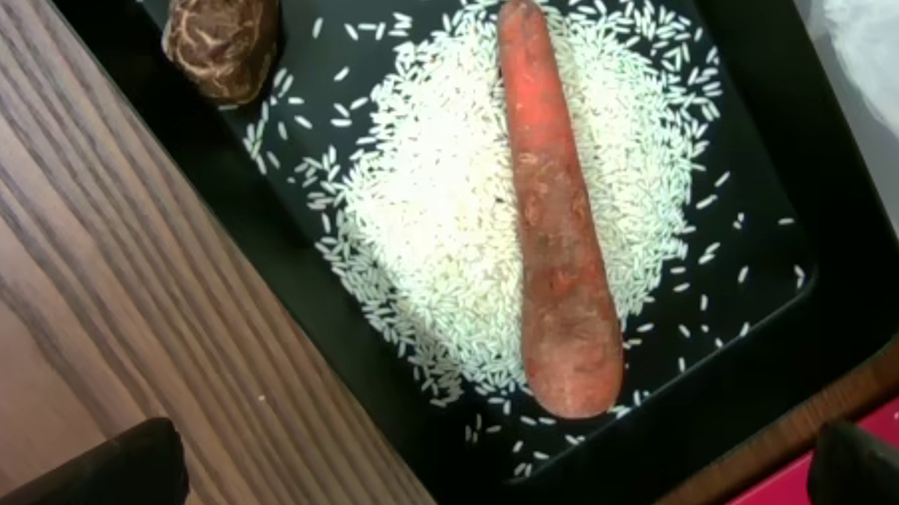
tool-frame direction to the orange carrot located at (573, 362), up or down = down
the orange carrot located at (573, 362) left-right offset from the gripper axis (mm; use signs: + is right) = 25
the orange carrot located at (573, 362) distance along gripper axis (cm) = 10.5
